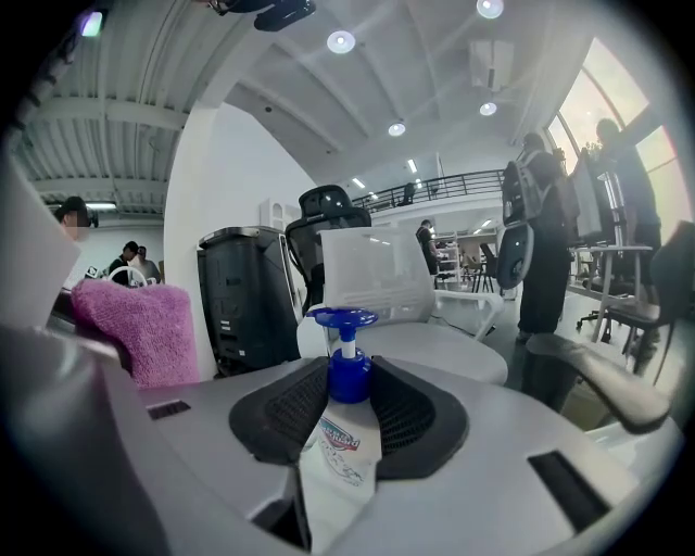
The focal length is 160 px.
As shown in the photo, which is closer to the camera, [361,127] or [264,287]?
[264,287]

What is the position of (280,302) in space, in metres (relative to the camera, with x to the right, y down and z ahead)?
(-0.458, 0.173, 1.065)

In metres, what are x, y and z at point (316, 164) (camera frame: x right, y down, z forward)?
(-1.240, -4.453, 5.695)

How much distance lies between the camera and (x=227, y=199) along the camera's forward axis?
68.45 inches

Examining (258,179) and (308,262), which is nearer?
(308,262)

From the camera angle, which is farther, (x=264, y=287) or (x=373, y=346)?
(x=264, y=287)

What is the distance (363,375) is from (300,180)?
3.656m

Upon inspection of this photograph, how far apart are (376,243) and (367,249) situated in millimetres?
52

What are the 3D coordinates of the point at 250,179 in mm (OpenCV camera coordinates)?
(-1458, -1456, 2033)

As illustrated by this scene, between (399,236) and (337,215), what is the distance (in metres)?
0.316

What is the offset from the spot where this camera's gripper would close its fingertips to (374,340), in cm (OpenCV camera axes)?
(10.0, 17.2, 45.0)

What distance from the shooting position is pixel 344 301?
614mm

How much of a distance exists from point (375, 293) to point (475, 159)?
6510mm

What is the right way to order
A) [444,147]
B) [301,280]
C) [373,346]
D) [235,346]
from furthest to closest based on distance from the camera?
[444,147], [301,280], [235,346], [373,346]

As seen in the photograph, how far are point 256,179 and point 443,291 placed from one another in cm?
282.4

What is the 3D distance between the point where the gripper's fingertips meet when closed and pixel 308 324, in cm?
26.6

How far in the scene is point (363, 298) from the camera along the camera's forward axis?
644 millimetres

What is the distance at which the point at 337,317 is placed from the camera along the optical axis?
9.6cm

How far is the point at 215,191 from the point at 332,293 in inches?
85.47

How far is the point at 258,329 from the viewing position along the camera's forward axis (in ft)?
2.957

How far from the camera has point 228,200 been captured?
1755 millimetres

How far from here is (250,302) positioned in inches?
34.82

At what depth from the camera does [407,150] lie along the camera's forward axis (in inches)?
192.74

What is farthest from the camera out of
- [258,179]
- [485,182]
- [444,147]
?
[444,147]

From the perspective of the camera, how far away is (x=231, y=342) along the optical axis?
0.892 m

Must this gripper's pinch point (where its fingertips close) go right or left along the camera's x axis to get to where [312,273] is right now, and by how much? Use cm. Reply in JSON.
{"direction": "left", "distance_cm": 20.6}

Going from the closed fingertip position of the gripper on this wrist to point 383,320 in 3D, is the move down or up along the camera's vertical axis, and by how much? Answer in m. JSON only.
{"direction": "down", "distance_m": 0.133}
